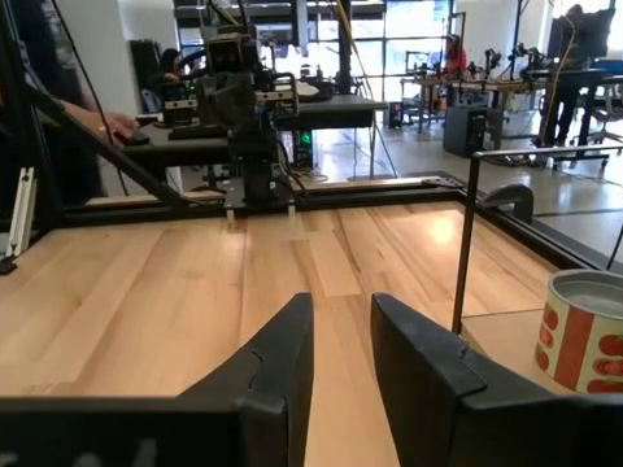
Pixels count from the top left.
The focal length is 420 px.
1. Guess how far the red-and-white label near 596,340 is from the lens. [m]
The camera is separated from the red-and-white label near 596,340 by 0.250 metres.
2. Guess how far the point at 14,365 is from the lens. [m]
The camera is separated from the point at 14,365 by 0.377 metres.
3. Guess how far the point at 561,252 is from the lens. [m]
The camera is separated from the point at 561,252 by 0.528 metres.
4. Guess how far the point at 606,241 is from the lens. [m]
The camera is separated from the point at 606,241 by 2.744 metres.
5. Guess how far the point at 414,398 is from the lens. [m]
The camera is separated from the point at 414,398 by 0.078 metres.
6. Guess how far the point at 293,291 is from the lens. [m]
The camera is separated from the point at 293,291 by 0.490 metres.
